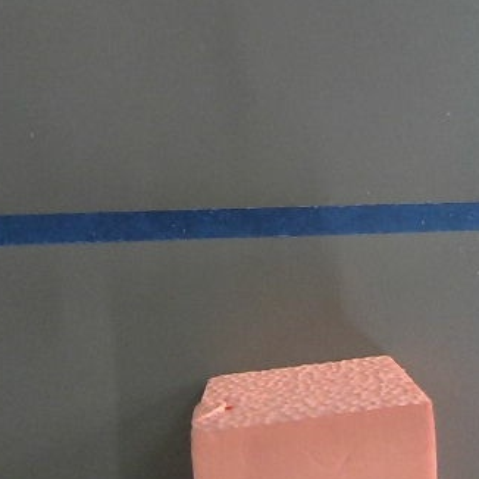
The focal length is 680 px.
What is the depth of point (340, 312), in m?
0.228
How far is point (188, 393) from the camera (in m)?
0.221
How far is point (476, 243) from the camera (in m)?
0.235
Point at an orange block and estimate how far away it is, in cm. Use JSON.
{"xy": [329, 429], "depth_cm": 16.6}
